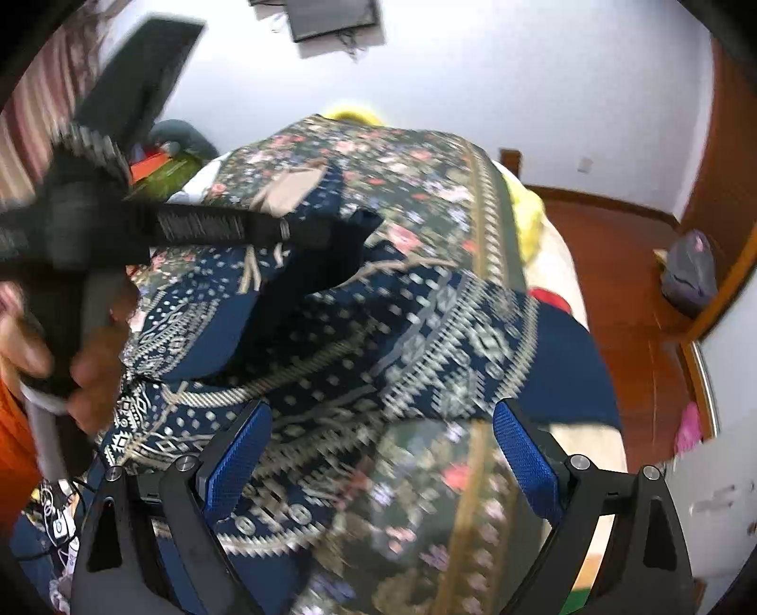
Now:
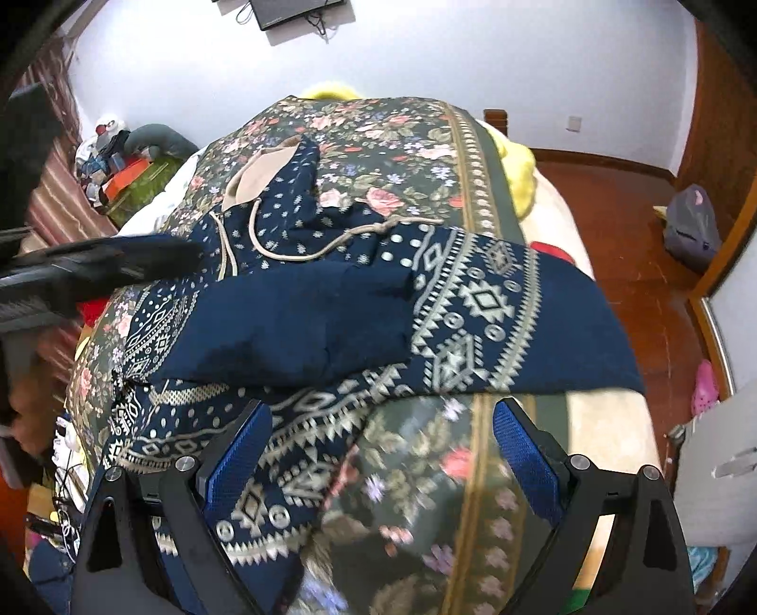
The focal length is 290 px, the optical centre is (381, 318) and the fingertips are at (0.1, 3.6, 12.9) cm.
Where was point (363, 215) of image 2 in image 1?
[385, 251]
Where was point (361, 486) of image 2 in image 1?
[371, 492]
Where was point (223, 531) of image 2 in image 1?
[243, 526]
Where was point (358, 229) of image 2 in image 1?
[380, 264]
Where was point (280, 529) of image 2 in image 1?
[300, 525]
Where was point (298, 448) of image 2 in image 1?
[319, 455]
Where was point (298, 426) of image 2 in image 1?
[319, 436]
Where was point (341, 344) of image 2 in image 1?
[361, 367]
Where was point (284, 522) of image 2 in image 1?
[305, 518]
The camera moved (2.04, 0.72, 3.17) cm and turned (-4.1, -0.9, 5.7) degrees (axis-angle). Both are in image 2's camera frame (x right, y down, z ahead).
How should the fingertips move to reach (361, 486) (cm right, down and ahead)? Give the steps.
In image 1: (371, 492)
Lens distortion: too large to triangulate
Estimated depth ≈ 16.1 cm
Right of the camera ≈ -1.2 cm
Down from the camera ≈ 10.6 cm
Offset = (right, down, depth) − fingertips = (-1.2, 10.6, 16.1) − (0.1, 3.6, 12.9) = (-1.3, 7.0, 3.2) cm
Between the fingers? no
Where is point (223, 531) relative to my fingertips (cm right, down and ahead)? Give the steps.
In image 1: (243, 526)
Lens distortion: too large to triangulate
Estimated depth ≈ 12.5 cm
Right of the camera ≈ -9.9 cm
Down from the camera ≈ 13.3 cm
Offset = (right, down, depth) − fingertips = (-9.9, 13.3, 12.5) − (0.1, 3.6, 12.9) = (-10.0, 9.7, -0.4) cm
Between the fingers? no
